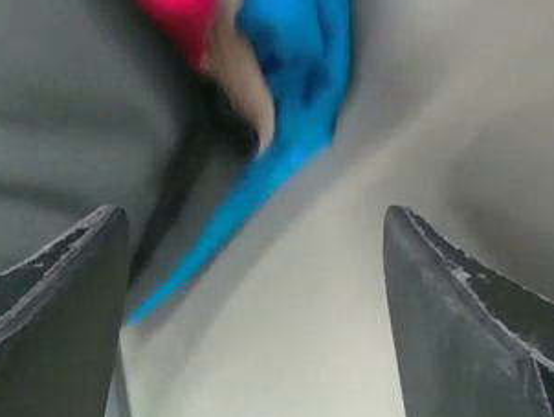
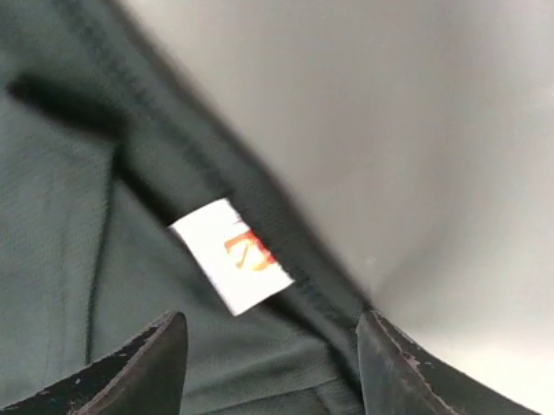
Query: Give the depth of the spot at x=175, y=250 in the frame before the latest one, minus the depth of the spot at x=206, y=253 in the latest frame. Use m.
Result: 0.055
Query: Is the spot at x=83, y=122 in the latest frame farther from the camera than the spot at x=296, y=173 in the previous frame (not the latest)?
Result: No.
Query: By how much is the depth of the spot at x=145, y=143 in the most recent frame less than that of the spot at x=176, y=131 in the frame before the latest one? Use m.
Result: 0.022
